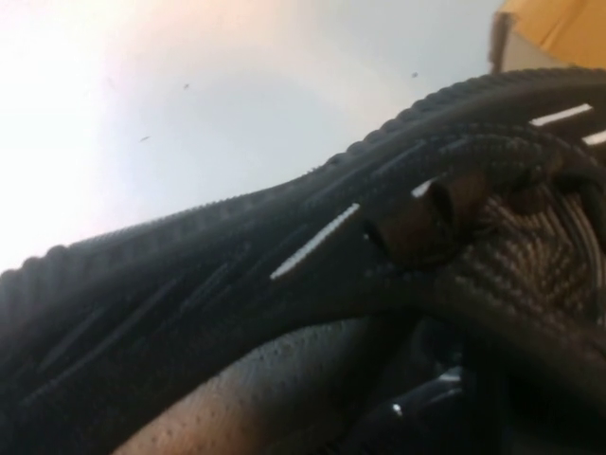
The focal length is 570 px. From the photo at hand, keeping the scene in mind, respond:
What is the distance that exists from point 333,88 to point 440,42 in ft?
0.259

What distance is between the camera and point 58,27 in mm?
491

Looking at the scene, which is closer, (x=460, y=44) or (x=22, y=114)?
(x=460, y=44)

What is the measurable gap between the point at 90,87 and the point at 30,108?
0.060m

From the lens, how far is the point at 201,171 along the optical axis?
1.438ft

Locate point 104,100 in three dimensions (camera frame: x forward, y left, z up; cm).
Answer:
(47.1, 15.6, 10.9)

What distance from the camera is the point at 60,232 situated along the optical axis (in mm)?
471

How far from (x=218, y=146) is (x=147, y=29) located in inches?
4.71

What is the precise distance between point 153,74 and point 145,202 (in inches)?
4.08

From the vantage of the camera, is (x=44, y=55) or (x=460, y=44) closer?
(x=460, y=44)

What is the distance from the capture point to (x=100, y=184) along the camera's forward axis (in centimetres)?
46.4

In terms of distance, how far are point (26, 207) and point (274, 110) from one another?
9.03 inches

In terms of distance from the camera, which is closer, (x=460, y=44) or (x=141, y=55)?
(x=460, y=44)

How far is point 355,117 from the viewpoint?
1.332ft

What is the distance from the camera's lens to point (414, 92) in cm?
39.6

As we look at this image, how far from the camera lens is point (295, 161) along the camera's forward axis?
0.416 m

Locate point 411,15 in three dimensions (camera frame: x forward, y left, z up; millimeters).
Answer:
(402, -82, 153)

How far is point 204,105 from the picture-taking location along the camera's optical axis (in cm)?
44.3

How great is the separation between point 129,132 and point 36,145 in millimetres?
89

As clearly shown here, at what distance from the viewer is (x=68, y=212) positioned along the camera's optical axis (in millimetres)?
470

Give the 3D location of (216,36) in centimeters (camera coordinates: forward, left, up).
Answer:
(44.6, 6.1, 15.4)
